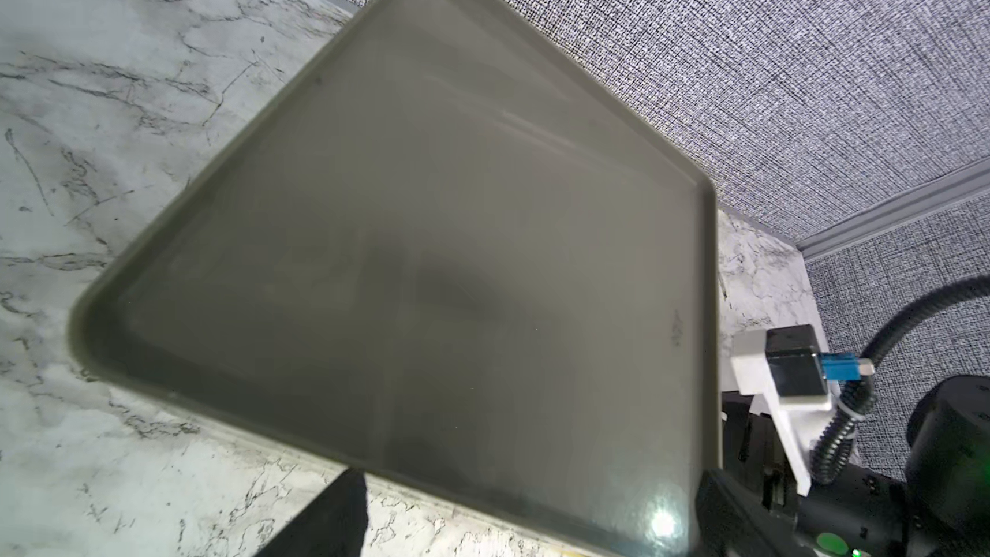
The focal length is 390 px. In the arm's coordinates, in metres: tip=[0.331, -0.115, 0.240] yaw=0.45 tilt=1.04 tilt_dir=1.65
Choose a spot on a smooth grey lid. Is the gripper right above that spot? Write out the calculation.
Smooth grey lid: pixel (419, 287)
Spot straight below the gripper: (475, 480)
Gap right in the picture ≈ -0.024 m
Gap up in the picture ≈ 0.052 m
Picture right, in the arm's axes = (cos(yaw), sin(yaw)) = (cos(0.45), sin(0.45)) = (0.900, 0.435)
Picture up, in the arm's axes = (-sin(yaw), cos(yaw)) = (-0.435, 0.900)
Move = gap right × picture right + gap up × picture up = -0.024 × (0.900, 0.435) + 0.052 × (-0.435, 0.900) = (-0.044, 0.036) m
Goal = tip + move = (0.331, -0.115) + (-0.044, 0.036) = (0.287, -0.079) m
Length of the move = √((-0.044)² + 0.036²) = 0.057 m
Lined up (within 0.02 m)? 0.057 ≥ 0.02, so no
